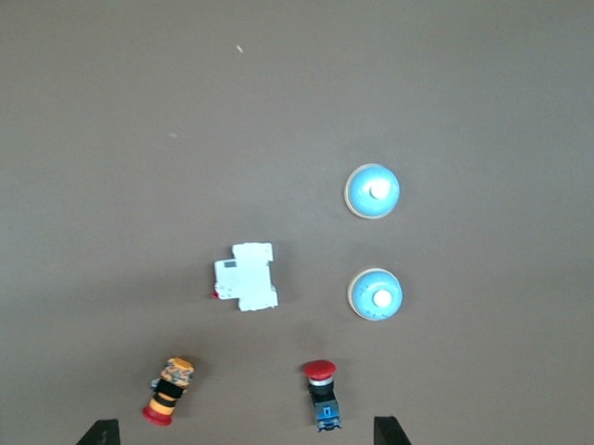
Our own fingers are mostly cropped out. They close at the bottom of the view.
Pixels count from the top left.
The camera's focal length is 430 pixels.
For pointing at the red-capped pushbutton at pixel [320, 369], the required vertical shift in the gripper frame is down.
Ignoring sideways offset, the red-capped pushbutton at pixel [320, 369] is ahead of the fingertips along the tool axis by 34.0 cm.
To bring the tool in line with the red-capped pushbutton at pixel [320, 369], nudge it right.
